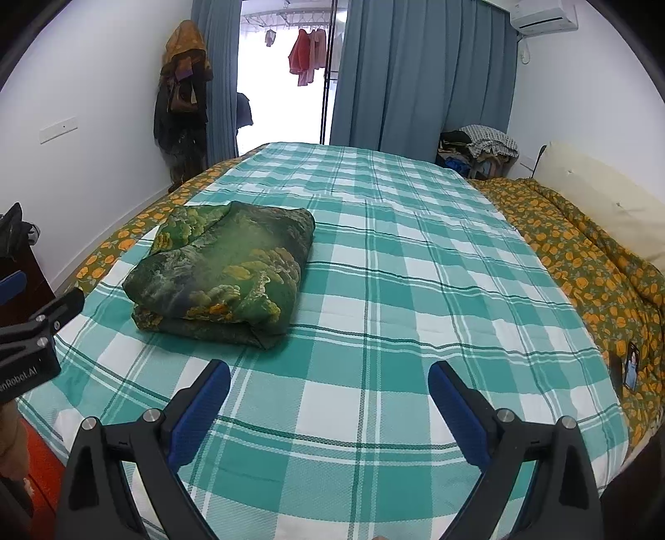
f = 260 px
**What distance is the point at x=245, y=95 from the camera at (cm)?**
232.4

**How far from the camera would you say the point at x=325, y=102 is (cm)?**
206.5

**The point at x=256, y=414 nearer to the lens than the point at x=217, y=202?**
yes

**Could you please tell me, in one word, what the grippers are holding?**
Nothing

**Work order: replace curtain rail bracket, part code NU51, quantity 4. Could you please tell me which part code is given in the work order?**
The part code given is NU51.

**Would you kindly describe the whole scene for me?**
This is a bedroom with a large bed covered by a green and white checked sheet, with a folded, dark green patterned cloth lying on it. Blue-grey curtains hang at the far end beside a bright opening where clothes are hanging, and an air conditioner is mounted high on the right. Black robot grippers with blue pads reach in from the bottom and left edges.

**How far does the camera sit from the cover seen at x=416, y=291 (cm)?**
49.9

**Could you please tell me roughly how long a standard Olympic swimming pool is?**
50 metres

